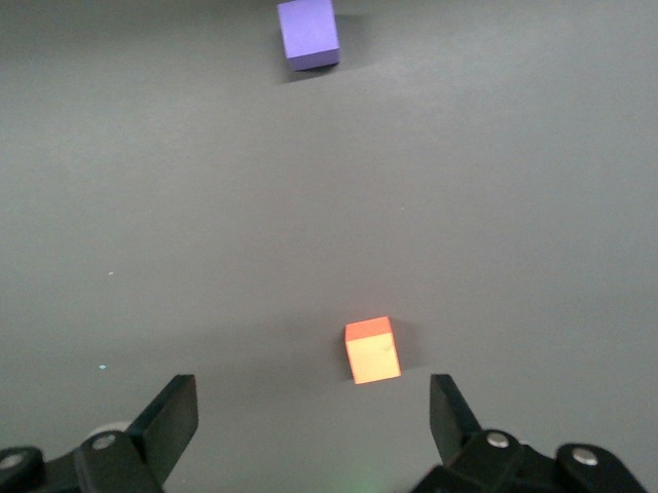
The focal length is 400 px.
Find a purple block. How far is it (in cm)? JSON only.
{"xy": [307, 33], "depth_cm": 45.7}
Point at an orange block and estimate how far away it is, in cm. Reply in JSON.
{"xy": [371, 350], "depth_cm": 52.1}
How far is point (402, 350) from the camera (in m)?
0.580
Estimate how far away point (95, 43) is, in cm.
52.4
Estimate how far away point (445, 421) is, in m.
0.126
